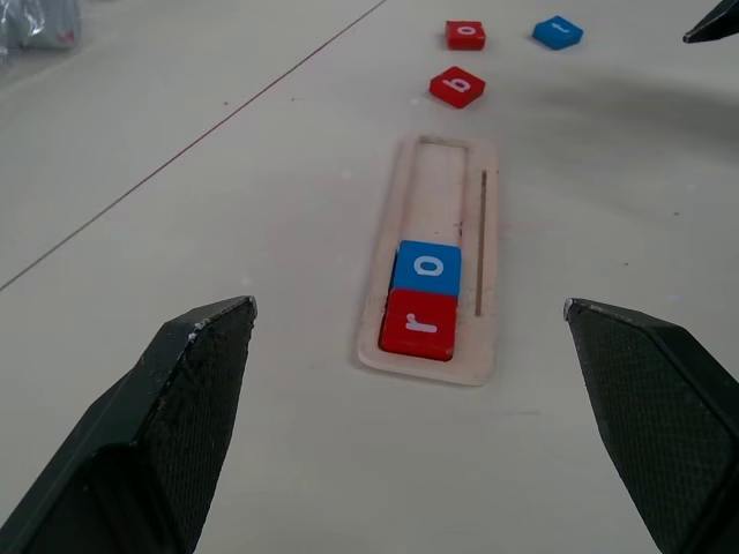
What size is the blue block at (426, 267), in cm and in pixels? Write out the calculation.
Real size ≈ 3.0 cm
Opposite edges: (396, 263), (460, 272)
Apparent size = √((460 − 396)² + (272 − 263)²) = 65 px
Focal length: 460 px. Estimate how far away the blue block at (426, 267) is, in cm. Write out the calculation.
Distance from the camera = focal length × real size ÷ apparent size = 460 × 3.0 ÷ 65 = 21.2 cm
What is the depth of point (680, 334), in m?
0.074
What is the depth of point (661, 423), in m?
0.069
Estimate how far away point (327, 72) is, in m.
0.331
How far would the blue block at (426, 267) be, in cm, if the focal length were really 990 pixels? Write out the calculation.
Distance from the camera = focal length × real size ÷ apparent size = 990 × 3.0 ÷ 65 = 45.7 cm
